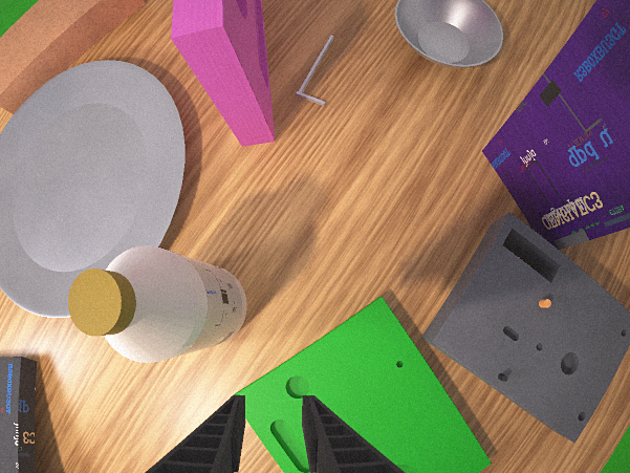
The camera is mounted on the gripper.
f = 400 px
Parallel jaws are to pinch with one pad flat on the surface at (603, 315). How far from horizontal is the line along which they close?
About 90 degrees.
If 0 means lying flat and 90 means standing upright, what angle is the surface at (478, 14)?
About 55 degrees.
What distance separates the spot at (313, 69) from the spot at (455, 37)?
About 13.9 cm.
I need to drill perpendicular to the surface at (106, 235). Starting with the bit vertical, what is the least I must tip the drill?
About 0 degrees.
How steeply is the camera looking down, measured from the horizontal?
About 79 degrees.
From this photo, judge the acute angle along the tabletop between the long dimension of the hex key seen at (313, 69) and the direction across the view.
About 63 degrees.
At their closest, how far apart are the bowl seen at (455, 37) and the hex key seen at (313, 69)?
About 6.1 cm.
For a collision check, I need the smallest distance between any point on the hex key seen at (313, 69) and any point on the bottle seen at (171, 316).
About 15.8 cm.
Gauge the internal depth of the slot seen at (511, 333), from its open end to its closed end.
About 0.6 cm.
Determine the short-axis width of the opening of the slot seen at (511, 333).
About 0.6 cm.
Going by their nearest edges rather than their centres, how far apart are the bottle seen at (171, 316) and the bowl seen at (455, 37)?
About 23.3 cm.
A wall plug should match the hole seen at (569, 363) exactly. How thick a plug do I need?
About 1.7 cm.
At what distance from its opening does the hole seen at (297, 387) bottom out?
About 0.5 cm.
